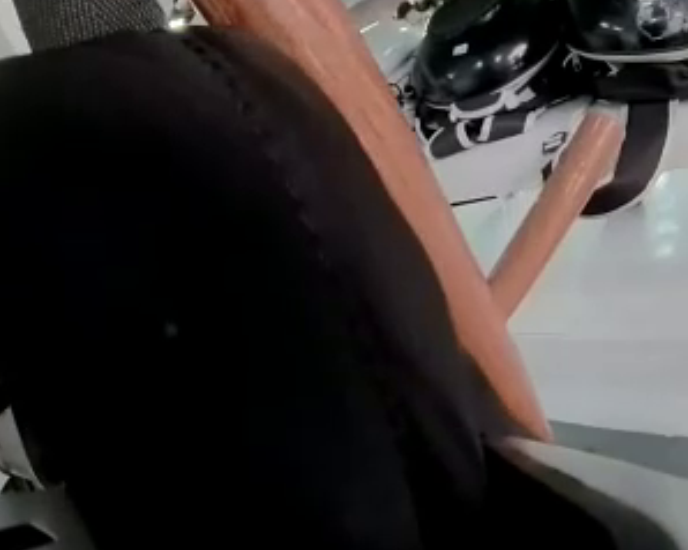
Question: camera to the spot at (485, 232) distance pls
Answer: About 1.056 meters

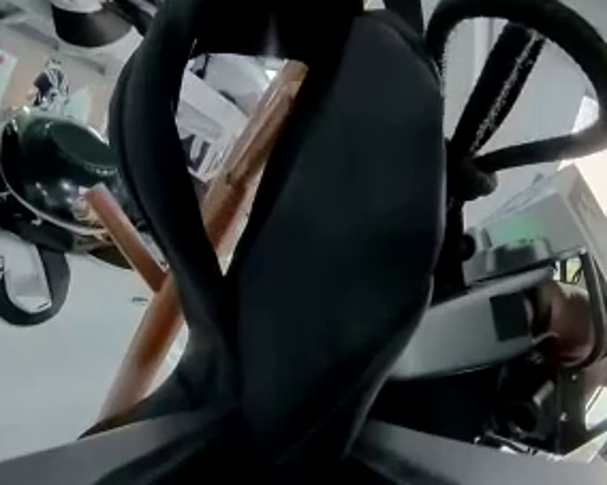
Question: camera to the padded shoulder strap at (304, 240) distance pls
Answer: About 0.092 meters

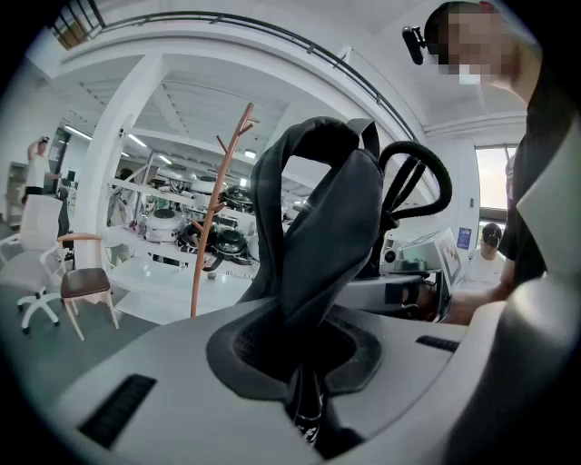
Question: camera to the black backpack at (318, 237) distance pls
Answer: About 0.087 meters

